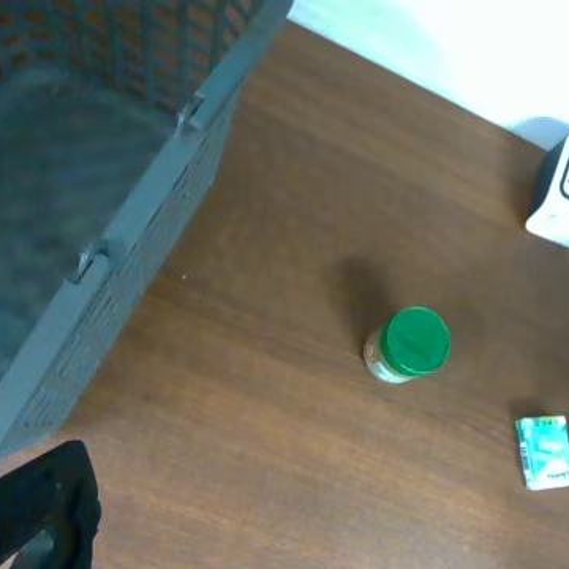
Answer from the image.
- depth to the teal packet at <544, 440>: 58.2 cm
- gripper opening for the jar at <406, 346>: 6.2 cm
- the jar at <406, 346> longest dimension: 9.6 cm
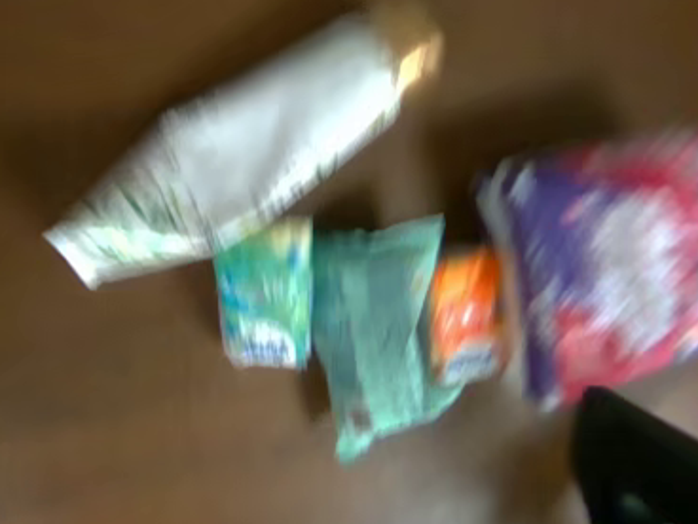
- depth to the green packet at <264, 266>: 31.3 cm
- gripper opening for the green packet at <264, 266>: 4.8 cm
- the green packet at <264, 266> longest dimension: 7.1 cm
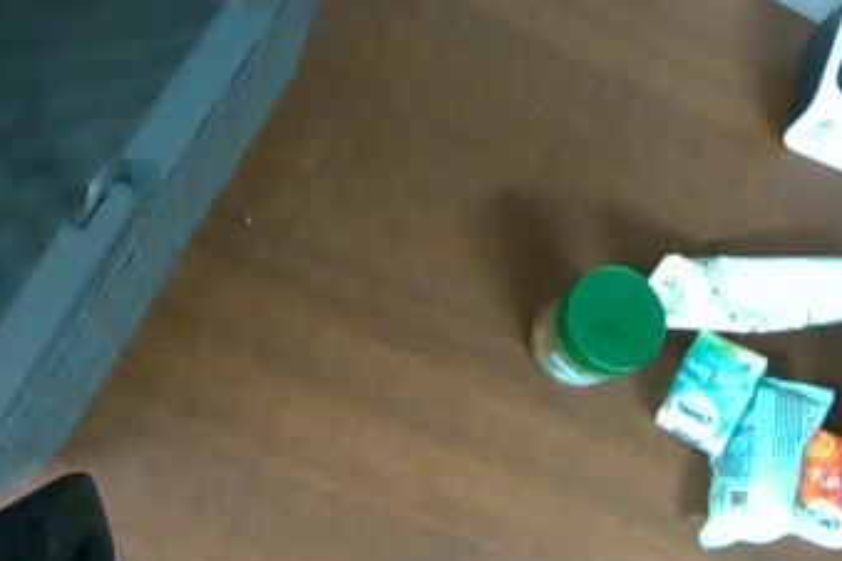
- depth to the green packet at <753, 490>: 55.4 cm
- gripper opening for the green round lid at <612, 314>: 6.9 cm
